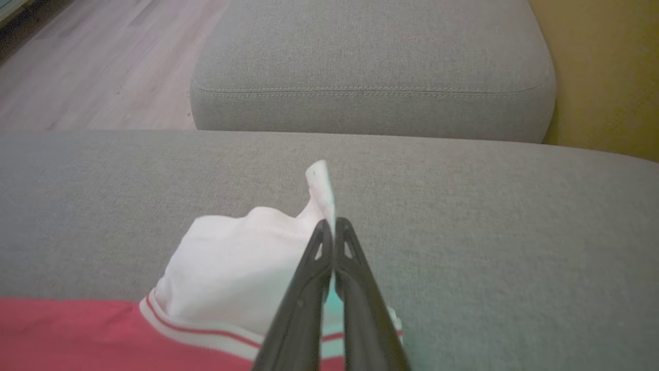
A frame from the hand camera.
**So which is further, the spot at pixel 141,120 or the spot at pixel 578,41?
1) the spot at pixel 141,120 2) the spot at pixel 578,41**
1) the spot at pixel 141,120

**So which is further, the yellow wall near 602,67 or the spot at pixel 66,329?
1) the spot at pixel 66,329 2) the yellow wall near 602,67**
2) the yellow wall near 602,67

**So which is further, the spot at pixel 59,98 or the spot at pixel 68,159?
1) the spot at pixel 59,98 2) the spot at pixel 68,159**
1) the spot at pixel 59,98

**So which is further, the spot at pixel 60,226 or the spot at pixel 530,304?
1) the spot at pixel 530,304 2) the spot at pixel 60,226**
2) the spot at pixel 60,226

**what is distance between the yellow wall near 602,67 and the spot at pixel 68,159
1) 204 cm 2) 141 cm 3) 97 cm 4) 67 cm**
4) 67 cm

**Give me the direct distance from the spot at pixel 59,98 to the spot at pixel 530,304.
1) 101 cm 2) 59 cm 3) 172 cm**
3) 172 cm

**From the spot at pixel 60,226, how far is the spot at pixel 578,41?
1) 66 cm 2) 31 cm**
1) 66 cm

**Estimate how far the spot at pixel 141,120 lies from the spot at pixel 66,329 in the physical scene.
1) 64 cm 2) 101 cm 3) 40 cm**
2) 101 cm

